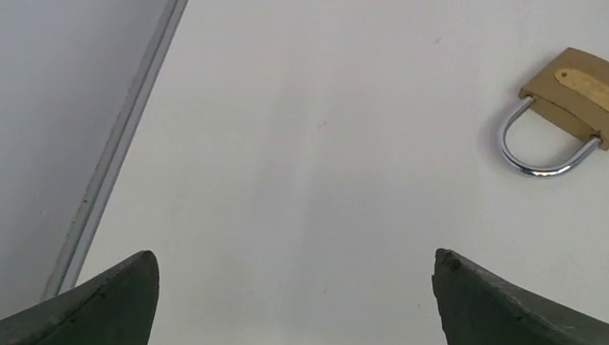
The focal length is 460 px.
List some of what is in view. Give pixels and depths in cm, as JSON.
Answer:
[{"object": "brass padlock", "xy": [589, 95], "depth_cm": 29.5}]

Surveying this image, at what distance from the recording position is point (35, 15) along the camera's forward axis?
0.36 metres

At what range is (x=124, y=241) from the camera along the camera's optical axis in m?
0.33

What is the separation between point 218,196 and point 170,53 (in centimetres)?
16.7

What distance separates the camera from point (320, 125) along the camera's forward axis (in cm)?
34.6

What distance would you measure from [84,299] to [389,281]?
20.3 cm

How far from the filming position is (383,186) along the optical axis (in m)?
0.31

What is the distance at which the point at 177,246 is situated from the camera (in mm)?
316

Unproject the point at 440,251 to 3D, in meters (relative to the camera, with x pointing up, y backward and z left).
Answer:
(-0.025, -0.147, -0.044)

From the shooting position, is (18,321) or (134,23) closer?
(18,321)

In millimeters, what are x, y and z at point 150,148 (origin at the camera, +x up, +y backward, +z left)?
(19, -368, 123)

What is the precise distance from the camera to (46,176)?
375 mm

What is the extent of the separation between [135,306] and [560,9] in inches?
14.65

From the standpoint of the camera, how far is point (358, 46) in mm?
380

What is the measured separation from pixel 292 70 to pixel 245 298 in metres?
0.19

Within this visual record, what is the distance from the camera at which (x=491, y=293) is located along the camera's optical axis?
104mm

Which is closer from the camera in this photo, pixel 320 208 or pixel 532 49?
pixel 320 208

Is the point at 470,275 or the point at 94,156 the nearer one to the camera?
the point at 470,275
